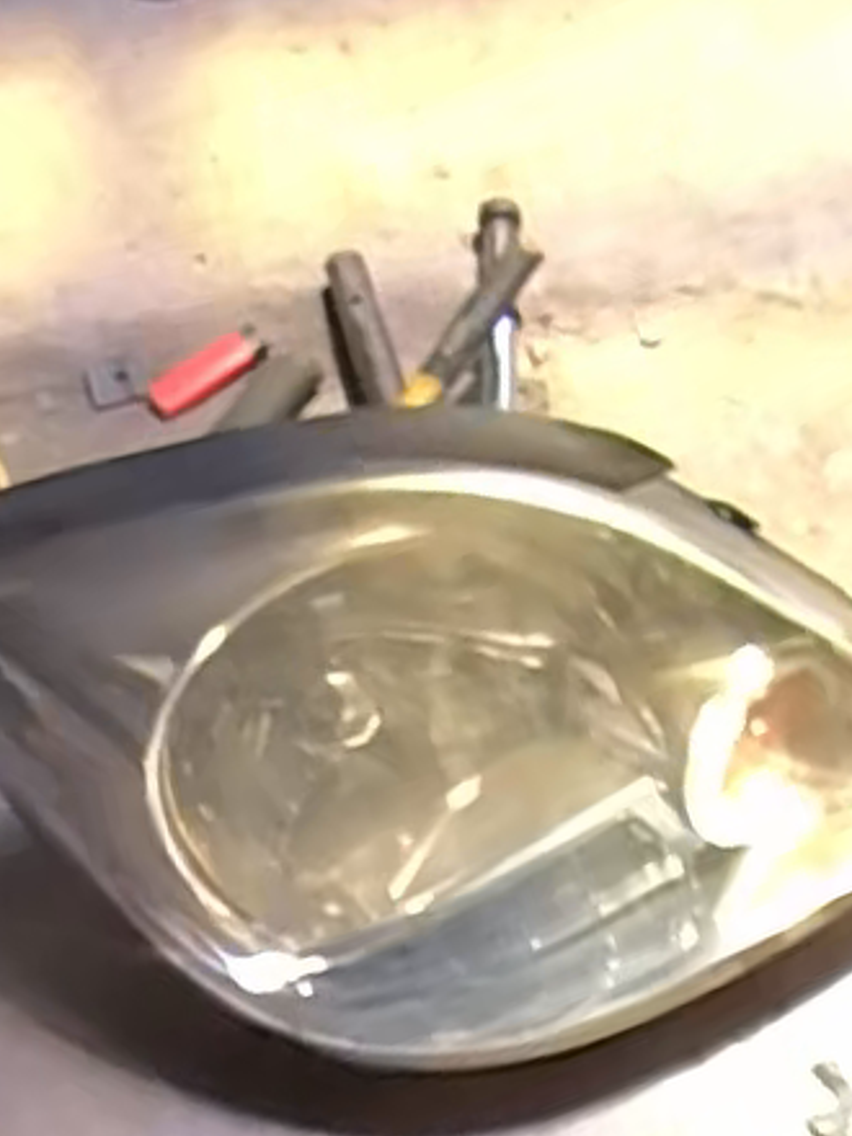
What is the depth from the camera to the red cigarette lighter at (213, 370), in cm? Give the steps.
Edge pixels: (148, 409), (261, 339)
Real span parallel to the image plane ≈ 8.2 cm
Span in pixels = √((261 - 148)² + (409 - 339)²) = 133 px
Focal length ≈ 1510 px
Depth = focal length × real span / span in pixels = 1510 × 8.2 / 133 = 93.1 cm
